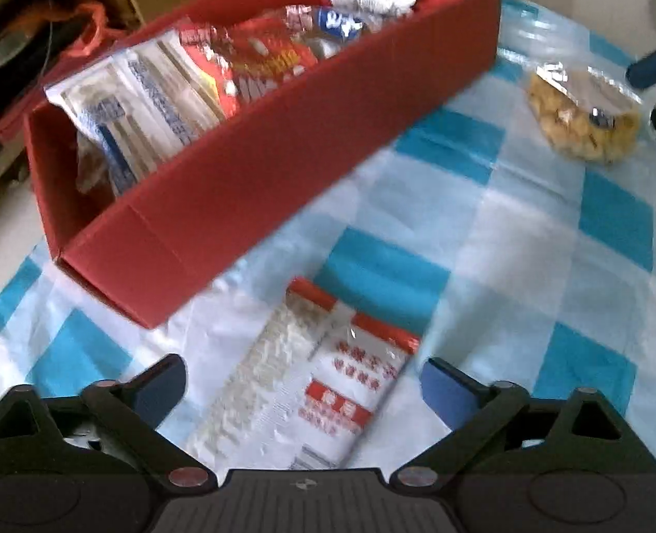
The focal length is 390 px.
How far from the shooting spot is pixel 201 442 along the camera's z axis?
0.455 ft

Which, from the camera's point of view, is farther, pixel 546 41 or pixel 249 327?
pixel 546 41

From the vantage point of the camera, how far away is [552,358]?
145 mm

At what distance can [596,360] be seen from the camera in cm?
14.2

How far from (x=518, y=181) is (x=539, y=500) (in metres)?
0.177

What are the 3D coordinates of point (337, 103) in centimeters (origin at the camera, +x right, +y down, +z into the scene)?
(0.5, -7.3, 16.3)

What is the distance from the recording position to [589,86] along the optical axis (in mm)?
184

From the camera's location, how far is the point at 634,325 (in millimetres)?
147

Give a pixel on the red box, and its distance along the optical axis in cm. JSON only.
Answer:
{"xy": [285, 166], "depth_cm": 16.7}

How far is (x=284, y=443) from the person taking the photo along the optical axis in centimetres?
13.8

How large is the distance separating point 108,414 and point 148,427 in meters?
0.012

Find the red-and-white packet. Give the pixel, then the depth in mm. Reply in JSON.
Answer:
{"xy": [327, 390], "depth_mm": 148}

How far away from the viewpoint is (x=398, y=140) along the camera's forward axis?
0.684 feet

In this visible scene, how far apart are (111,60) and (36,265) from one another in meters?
0.138

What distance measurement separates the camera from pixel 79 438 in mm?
77

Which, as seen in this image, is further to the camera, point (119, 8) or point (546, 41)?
point (119, 8)

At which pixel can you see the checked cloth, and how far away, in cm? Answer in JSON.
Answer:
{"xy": [539, 285], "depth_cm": 16.1}

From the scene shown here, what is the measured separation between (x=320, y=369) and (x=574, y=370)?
11.2 centimetres

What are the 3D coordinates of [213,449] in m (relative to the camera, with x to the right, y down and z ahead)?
(-0.045, 0.073, 0.137)

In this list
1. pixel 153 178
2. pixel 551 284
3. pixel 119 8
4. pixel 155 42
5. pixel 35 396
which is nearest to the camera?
pixel 35 396
